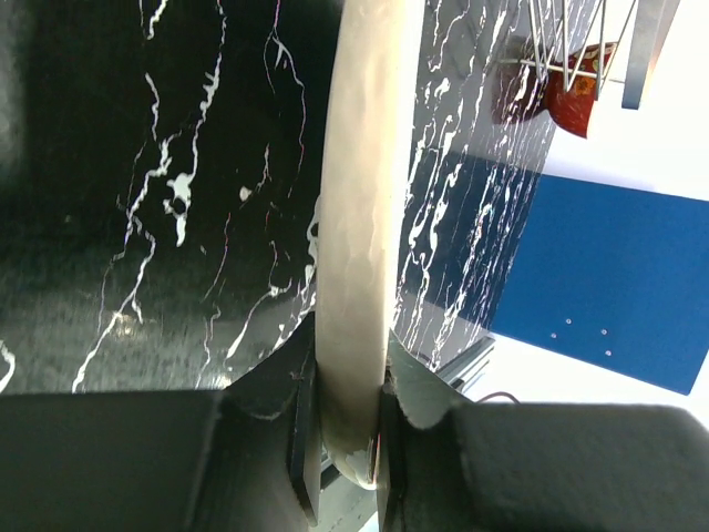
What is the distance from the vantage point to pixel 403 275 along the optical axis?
1.160ft

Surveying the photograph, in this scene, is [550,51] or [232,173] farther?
[550,51]

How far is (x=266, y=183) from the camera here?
191mm

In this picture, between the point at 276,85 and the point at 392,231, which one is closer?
the point at 392,231

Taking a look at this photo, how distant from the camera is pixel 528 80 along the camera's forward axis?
47.4 centimetres

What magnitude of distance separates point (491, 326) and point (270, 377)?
28.48 inches

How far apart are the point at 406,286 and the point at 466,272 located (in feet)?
0.57

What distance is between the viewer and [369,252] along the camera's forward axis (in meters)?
0.08

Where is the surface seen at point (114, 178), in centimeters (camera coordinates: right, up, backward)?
(-7.6, 2.9, -13.5)

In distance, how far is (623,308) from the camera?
666 mm

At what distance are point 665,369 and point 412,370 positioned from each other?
0.73 m

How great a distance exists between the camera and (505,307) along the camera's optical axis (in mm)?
749

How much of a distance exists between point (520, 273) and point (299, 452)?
28.32 inches

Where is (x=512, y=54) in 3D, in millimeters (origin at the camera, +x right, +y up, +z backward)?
(147, 202, -402)

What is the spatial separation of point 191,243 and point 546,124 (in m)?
0.60

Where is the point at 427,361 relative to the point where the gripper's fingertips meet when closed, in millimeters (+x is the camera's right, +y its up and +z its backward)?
(83, -86, -347)

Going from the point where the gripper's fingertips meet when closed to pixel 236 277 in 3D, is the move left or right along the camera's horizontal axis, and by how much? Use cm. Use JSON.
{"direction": "left", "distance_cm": 5.2}

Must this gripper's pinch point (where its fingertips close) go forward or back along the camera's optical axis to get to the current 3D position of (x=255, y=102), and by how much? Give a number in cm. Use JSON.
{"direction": "forward", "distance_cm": 2.2}

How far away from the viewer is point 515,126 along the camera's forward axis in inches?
19.13

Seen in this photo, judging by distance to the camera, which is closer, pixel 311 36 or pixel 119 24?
pixel 119 24

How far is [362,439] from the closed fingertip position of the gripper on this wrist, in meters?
0.06

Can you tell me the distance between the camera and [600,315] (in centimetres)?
68.1

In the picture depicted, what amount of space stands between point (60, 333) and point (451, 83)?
28.7cm

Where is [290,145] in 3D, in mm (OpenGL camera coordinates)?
(-30, 57, -196)

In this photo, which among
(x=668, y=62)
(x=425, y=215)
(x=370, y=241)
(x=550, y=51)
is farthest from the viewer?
(x=668, y=62)

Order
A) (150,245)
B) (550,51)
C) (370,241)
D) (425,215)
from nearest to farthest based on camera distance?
(370,241) → (150,245) → (425,215) → (550,51)

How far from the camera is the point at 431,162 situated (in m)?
0.33
